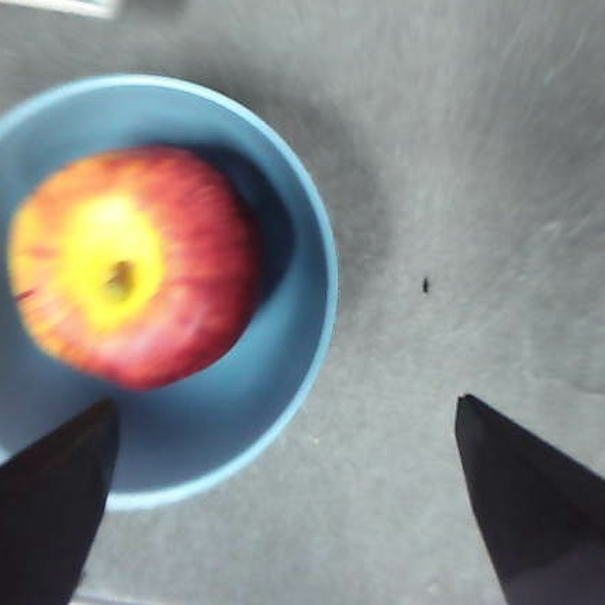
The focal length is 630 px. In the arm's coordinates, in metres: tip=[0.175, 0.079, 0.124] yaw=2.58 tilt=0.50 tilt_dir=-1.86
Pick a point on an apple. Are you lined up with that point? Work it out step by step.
Apple: pixel (132, 265)
Spot straight below the gripper: (314, 395)
Error right in the picture ≈ -0.049 m
Error up in the picture ≈ 0.034 m
Picture right, in the arm's axes = (cos(yaw), sin(yaw)) = (cos(2.58), sin(2.58)) = (-0.846, 0.533)
Picture up, in the arm's axes = (-sin(yaw), cos(yaw)) = (-0.533, -0.846)
Move = error right × picture right + error up × picture up = -0.049 × (-0.846, 0.533) + 0.034 × (-0.533, -0.846) = (0.023, -0.055) m
Goal = tip + move = (0.175, 0.079) + (0.023, -0.055) = (0.198, 0.024) m
Distance to move = √(0.023² + (-0.055)²) = 0.060 m
Lined up (within 0.02 m)? 0.060 ≥ 0.02, so no
